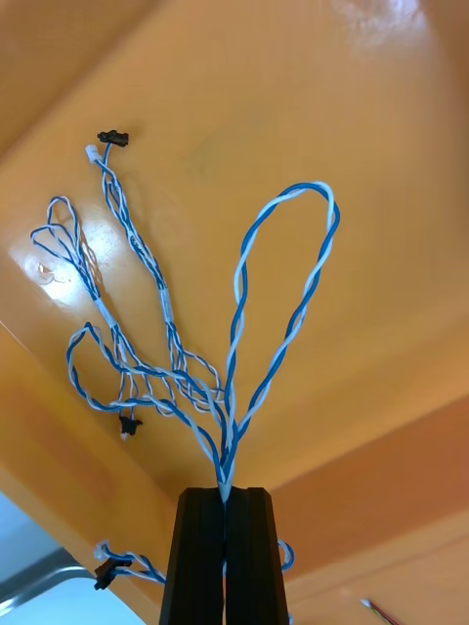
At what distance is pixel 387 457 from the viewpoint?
23.5 cm

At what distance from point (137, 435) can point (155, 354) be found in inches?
2.58

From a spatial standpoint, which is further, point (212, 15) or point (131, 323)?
point (131, 323)

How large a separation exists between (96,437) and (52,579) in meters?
0.12

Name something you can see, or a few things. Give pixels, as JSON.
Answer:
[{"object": "blue-white cable", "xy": [237, 322]}]

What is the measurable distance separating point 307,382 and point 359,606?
0.21 meters

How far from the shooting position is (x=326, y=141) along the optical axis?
0.19 meters

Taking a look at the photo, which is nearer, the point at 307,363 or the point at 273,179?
the point at 273,179

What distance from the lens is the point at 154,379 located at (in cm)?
24.5

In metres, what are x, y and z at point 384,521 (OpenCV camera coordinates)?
(0.085, 0.113, 0.205)

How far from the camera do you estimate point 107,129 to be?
0.640 ft

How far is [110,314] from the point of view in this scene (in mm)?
230

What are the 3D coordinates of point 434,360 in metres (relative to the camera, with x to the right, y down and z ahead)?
(0.122, 0.029, 0.225)

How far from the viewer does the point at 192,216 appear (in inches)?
8.14

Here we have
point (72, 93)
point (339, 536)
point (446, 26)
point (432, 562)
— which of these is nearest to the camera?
point (446, 26)

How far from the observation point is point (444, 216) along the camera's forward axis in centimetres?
19.5

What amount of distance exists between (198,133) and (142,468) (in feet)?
0.73

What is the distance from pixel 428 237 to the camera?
7.86 inches
